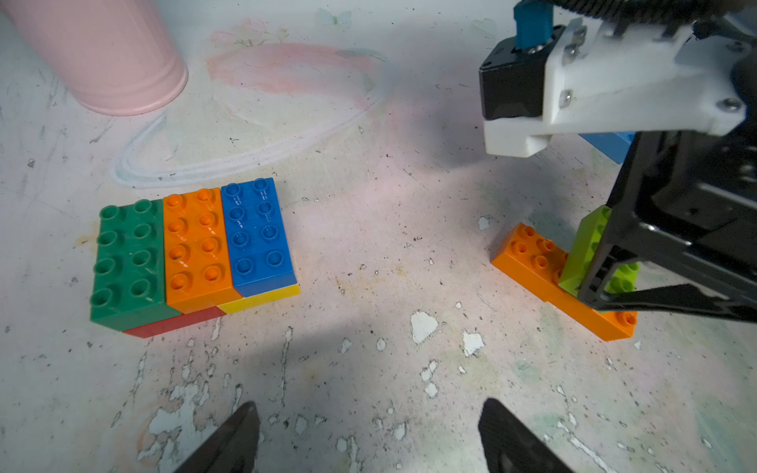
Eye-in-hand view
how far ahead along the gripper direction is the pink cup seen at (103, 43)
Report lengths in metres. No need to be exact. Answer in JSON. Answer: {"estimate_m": 0.17}
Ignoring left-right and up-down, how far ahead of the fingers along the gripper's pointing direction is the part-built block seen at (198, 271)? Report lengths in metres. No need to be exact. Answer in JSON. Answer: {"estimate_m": 0.06}
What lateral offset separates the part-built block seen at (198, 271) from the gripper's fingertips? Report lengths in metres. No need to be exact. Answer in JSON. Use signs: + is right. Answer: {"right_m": -0.09}
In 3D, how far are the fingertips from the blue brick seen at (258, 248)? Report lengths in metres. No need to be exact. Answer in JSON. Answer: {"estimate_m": 0.10}
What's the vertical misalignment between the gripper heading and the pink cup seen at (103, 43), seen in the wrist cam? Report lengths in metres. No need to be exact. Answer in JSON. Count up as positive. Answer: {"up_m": 0.13}
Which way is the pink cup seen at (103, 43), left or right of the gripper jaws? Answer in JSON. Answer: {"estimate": "left"}
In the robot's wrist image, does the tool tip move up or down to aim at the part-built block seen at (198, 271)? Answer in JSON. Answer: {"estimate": "up"}
